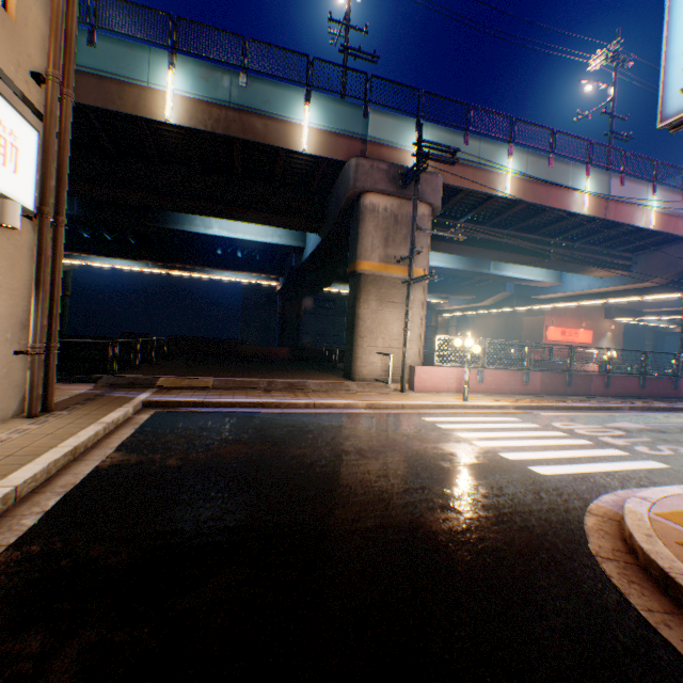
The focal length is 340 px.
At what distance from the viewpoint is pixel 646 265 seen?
23000 mm

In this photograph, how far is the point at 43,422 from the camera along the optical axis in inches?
243

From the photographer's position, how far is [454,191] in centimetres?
1695

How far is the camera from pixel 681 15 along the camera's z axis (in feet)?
16.6

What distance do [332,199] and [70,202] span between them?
1503 centimetres

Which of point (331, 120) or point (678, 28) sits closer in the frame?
point (678, 28)

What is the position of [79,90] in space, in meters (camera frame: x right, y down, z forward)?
(-8.98, -8.62, 11.71)

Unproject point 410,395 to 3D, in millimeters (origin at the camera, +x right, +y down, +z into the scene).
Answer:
(2485, 1946, 12328)

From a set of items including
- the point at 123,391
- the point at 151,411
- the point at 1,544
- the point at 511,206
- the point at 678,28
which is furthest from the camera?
the point at 511,206

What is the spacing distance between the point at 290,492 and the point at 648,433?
10528 millimetres

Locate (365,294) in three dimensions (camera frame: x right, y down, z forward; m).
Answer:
(0.99, -1.96, 14.09)

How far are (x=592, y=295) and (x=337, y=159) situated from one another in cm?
2500

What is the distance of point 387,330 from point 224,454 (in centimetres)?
978

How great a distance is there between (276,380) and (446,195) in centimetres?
1301

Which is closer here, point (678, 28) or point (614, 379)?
point (678, 28)

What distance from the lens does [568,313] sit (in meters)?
39.4

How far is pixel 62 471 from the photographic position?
15.2ft

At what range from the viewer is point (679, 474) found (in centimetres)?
627

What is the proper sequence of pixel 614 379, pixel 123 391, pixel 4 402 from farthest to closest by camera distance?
1. pixel 614 379
2. pixel 123 391
3. pixel 4 402

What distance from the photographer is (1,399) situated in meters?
5.97

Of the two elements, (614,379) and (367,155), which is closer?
(367,155)

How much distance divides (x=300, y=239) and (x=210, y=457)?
1934 cm

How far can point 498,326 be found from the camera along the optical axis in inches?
1767
